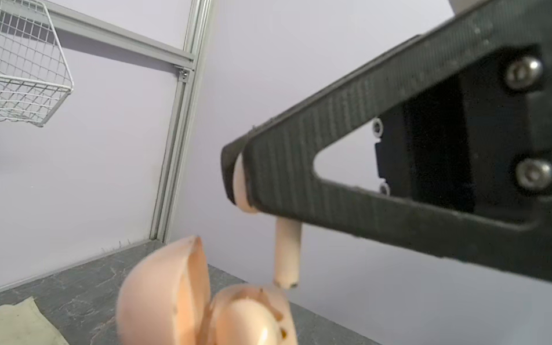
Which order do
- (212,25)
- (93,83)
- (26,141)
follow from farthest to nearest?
(212,25) → (93,83) → (26,141)

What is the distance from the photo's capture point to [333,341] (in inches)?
26.37

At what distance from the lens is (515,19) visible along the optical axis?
0.087 meters

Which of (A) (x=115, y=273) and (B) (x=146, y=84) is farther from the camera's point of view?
(B) (x=146, y=84)

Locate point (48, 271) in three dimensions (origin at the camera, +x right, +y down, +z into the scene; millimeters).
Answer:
(-398, 161, 650)

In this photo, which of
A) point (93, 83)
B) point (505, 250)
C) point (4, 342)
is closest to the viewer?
point (505, 250)

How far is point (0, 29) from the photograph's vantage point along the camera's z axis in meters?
0.463

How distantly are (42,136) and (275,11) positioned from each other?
1.665ft

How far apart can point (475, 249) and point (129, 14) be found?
0.717m

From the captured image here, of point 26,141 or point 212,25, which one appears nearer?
point 26,141

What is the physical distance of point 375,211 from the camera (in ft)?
0.284

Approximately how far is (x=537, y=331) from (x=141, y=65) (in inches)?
32.88

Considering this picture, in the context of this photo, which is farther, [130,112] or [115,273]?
[130,112]

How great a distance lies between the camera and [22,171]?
1.865ft

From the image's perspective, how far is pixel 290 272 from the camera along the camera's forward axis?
9.3 centimetres

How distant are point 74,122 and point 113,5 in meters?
0.196

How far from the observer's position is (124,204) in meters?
0.808

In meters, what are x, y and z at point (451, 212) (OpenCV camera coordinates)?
(0.037, 0.008, 0.088)

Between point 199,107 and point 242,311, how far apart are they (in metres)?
0.851

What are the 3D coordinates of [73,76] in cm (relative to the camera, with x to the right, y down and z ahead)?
(-33.2, -14.6, 61.2)

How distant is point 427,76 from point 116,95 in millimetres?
717

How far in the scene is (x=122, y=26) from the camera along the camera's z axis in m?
0.667

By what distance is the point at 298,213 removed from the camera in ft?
0.278
